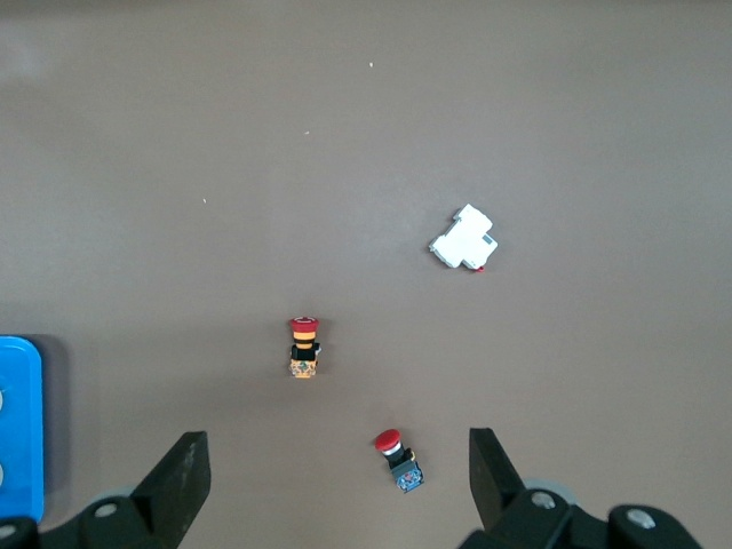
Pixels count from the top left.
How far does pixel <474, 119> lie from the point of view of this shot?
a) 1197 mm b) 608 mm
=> b)
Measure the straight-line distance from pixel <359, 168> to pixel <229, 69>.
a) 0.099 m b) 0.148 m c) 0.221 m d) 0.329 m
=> c)
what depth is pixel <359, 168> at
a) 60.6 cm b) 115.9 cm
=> a)
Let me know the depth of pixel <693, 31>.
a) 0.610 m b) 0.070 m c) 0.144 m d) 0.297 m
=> a)
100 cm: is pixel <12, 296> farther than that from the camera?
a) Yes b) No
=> b)
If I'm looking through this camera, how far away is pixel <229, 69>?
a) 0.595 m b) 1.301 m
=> a)
